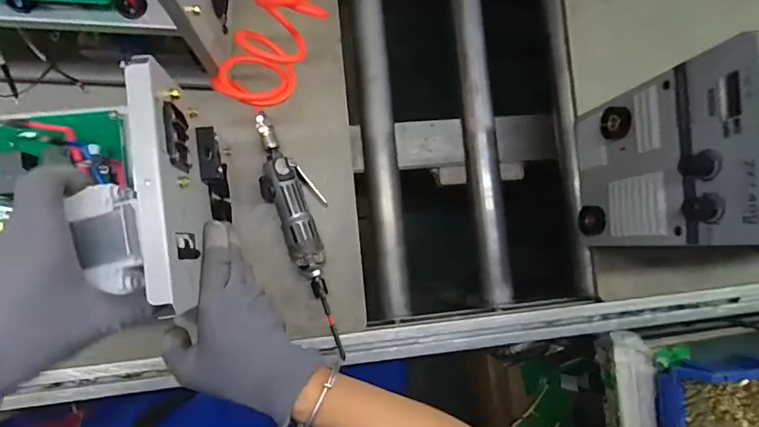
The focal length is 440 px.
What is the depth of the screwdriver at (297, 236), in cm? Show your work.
Edges: (259, 113), (345, 359)
Real span parallel to the image plane ≈ 32.9 cm
Apparent span = √((345 − 259)² + (359 − 113)²) = 261 px
Depth = focal length × real span / apparent span = 440 × 32.9 / 261 = 55.5 cm
